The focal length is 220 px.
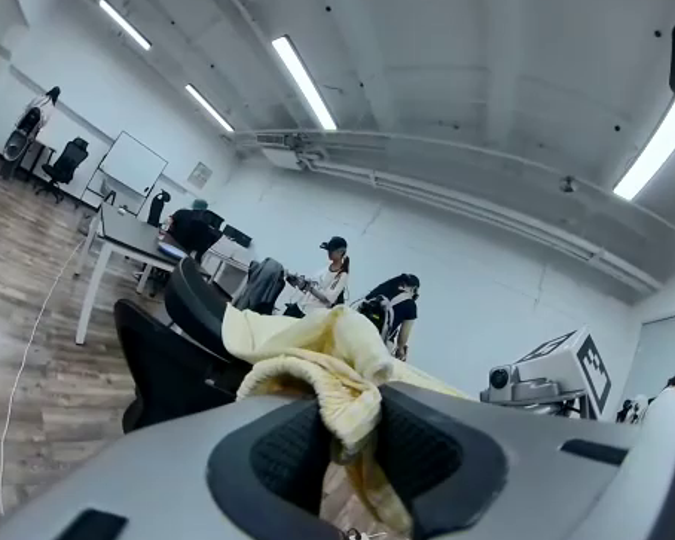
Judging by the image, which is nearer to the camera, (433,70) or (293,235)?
(433,70)

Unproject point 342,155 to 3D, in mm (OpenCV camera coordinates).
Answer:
(75, -1903, 3496)

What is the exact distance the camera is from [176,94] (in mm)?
3193

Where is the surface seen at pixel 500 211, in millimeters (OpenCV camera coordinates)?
(1789, -651, 2100)

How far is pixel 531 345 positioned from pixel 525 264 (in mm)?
998

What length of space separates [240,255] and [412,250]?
2661 mm

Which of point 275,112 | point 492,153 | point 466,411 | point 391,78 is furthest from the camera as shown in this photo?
point 275,112

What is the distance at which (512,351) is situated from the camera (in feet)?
6.700

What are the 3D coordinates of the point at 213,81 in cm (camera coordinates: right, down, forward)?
(-225.9, -339.0, 306.6)

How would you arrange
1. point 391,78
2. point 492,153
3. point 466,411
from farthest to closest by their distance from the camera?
point 391,78 → point 492,153 → point 466,411

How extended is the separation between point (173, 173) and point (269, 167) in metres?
2.089

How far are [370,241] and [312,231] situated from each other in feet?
3.274

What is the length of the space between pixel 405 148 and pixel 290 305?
266.4cm

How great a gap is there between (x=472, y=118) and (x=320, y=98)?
5.962 feet

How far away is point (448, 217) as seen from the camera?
2840mm

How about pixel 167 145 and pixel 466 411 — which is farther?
pixel 167 145

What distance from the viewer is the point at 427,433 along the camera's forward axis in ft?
0.200

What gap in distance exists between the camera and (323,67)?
95.07 inches

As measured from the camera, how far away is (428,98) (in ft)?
7.420

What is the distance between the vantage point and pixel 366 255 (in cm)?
310.6

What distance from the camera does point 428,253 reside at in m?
2.788

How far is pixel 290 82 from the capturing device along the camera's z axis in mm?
2636

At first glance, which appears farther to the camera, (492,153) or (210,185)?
(210,185)
